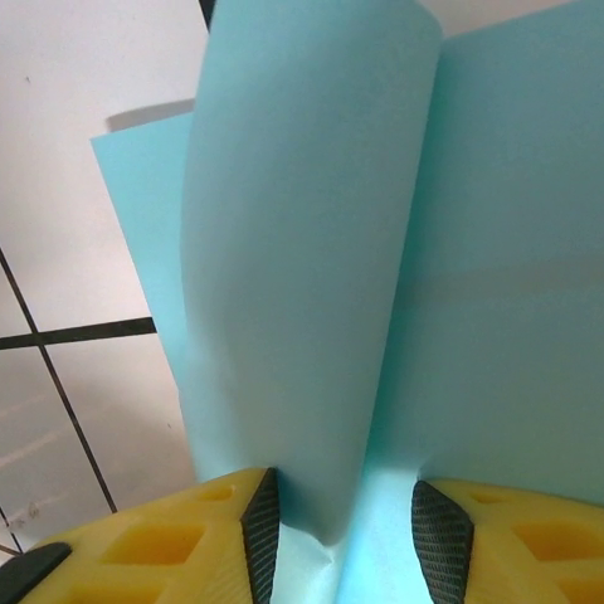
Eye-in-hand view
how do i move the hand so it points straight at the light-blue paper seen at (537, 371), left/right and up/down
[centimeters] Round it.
2 centimetres right, then 4 centimetres up
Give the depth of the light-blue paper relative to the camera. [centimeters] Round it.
6 centimetres
